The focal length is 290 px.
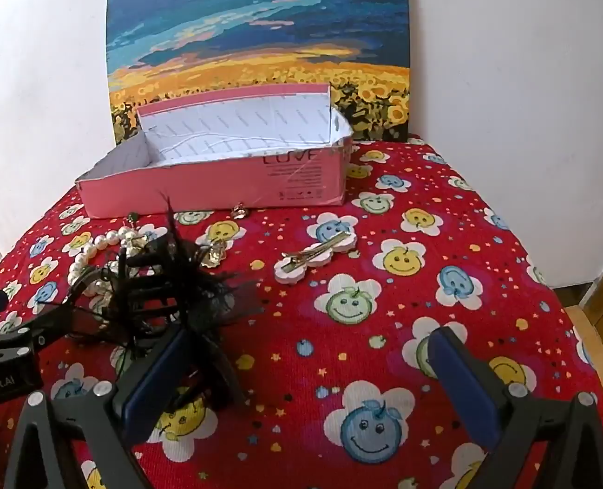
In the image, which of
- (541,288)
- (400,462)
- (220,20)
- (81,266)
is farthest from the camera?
(220,20)

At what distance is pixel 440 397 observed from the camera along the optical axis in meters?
0.107

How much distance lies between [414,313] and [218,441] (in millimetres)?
123

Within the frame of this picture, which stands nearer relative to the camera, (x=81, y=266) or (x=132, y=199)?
(x=81, y=266)

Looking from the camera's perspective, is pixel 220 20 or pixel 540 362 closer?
pixel 540 362

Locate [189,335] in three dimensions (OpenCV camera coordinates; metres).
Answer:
(-0.044, 0.036, 0.102)

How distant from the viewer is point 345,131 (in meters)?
0.286

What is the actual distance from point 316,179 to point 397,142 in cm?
23.3

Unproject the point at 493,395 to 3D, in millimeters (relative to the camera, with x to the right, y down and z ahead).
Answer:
(54, 42, 58)

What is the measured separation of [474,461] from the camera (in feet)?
0.257

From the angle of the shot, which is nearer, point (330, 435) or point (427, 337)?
point (330, 435)

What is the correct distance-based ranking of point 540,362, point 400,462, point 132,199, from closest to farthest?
1. point 400,462
2. point 540,362
3. point 132,199

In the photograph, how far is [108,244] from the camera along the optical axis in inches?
8.70

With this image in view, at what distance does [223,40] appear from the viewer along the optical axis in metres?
0.333

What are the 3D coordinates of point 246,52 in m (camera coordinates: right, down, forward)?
(-0.082, -0.283, 0.344)

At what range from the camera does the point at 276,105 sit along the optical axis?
0.338 meters

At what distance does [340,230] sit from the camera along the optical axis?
0.722ft

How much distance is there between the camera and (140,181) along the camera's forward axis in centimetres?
22.8

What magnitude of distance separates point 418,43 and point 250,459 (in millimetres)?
535

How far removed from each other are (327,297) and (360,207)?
106mm

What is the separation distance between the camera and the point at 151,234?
231 mm

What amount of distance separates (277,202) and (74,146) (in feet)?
1.876

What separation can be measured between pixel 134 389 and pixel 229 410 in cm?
6.0
